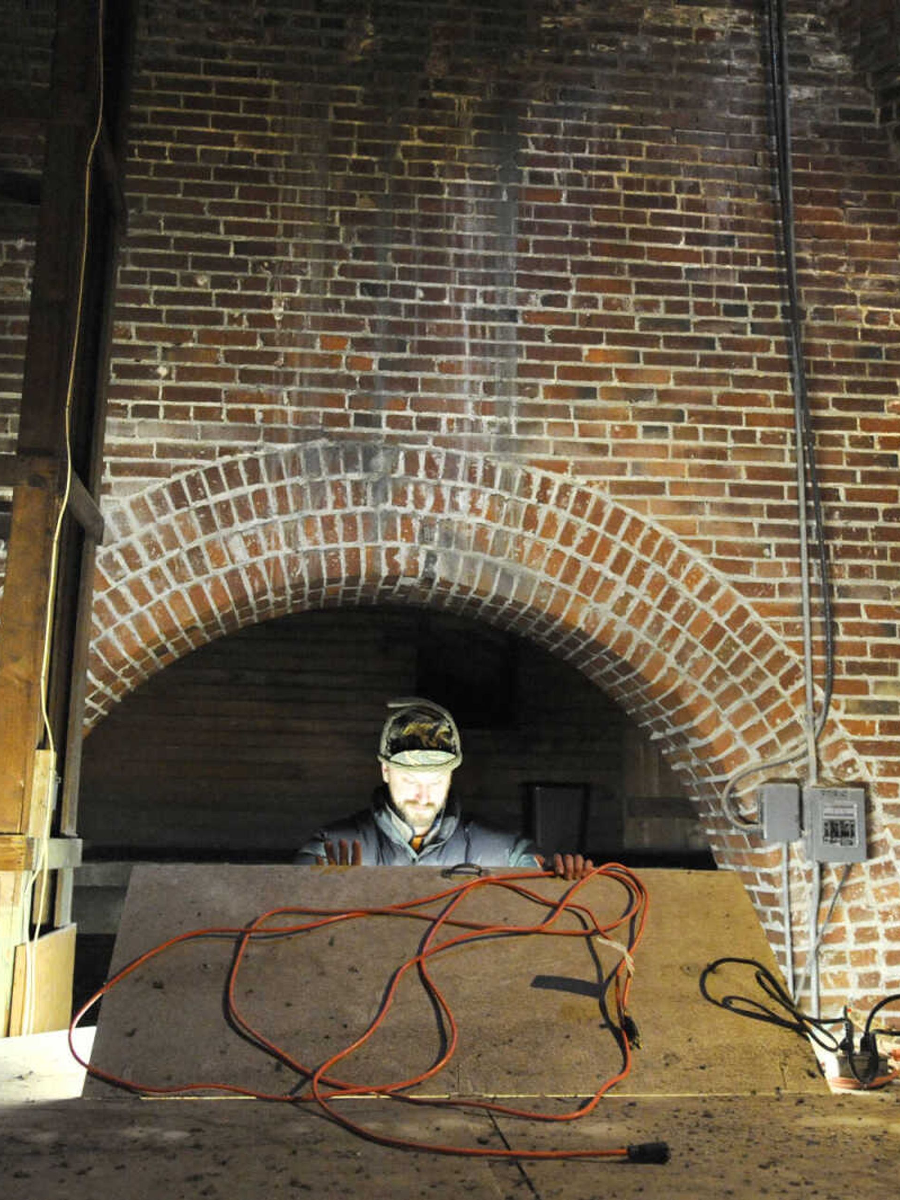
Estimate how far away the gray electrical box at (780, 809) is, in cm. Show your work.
Opposite edges: (780, 781), (780, 843)
True span ≈ 22.8 cm
Span in pixels = 843 - 781 = 62 px
Focal length ≈ 1180 px
Depth = focal length · true span / span in pixels = 1180 · 22.8 / 62 = 433.9 cm
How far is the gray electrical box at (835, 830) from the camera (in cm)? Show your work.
Opposite edges: (835, 786), (835, 864)
True span ≈ 28.7 cm
Span in pixels = 864 - 786 = 78 px
Depth = focal length · true span / span in pixels = 1180 · 28.7 / 78 = 434.2 cm
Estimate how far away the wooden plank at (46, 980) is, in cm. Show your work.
Opposite edges: (43, 934), (39, 1033)
True span ≈ 28.5 cm
Span in pixels = √((43 - 39)² + (1033 - 934)²) = 99 px
Depth = focal length · true span / span in pixels = 1180 · 28.5 / 99 = 339.7 cm
